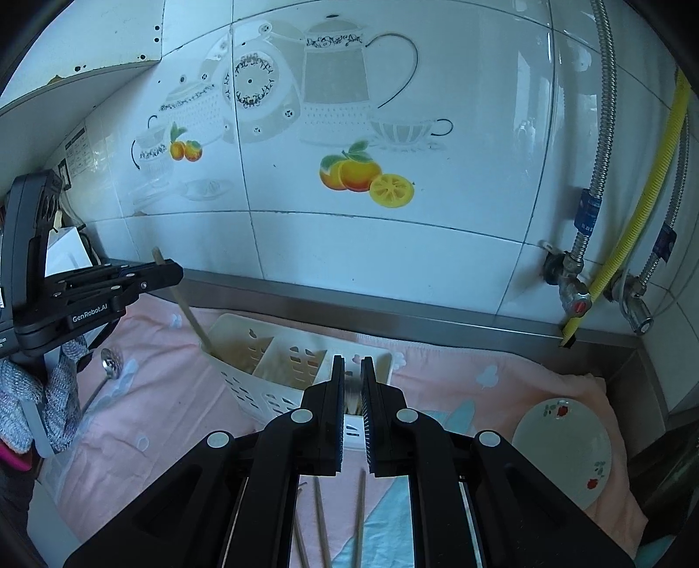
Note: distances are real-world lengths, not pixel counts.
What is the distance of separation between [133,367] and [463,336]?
1.809 ft

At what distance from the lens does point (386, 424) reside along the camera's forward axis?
0.08 meters

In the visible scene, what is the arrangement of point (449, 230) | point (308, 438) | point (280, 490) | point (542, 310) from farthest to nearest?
point (542, 310) > point (449, 230) > point (308, 438) > point (280, 490)

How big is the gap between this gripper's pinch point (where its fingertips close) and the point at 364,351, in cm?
12.9

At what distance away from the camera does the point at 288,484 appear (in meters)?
0.06

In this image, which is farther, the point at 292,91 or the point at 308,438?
the point at 292,91

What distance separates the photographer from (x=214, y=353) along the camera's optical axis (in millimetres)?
259

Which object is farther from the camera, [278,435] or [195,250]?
[195,250]

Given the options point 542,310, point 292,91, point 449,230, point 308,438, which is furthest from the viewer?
point 542,310

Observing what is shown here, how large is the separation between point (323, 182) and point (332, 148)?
40 mm

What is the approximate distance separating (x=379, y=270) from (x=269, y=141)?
0.20 meters

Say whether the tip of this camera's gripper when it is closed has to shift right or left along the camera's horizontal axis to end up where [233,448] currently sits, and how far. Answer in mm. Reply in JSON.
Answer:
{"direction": "left", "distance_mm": 35}

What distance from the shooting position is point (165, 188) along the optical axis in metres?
0.31

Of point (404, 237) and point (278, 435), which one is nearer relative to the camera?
point (278, 435)

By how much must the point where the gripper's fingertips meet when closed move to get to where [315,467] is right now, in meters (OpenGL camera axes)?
(-0.011, -0.012, 0.064)

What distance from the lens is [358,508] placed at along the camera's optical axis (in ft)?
0.78

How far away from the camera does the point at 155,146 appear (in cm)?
26.8

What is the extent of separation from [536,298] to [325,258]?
0.913ft

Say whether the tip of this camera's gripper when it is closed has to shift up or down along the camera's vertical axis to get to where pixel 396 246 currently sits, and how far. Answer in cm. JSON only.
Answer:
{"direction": "up", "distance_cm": 9.4}

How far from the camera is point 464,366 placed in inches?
13.27

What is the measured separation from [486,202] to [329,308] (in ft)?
0.75

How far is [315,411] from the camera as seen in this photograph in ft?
0.28

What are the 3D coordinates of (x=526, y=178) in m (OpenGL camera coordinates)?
(0.177, 0.118, -0.206)

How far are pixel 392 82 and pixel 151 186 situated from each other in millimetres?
378

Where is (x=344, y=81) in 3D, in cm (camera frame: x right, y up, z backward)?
(-0.4, 20.3, -19.3)

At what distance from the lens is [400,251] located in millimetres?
299

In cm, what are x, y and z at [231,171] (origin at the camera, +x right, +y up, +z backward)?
(-14.2, 15.4, -27.9)
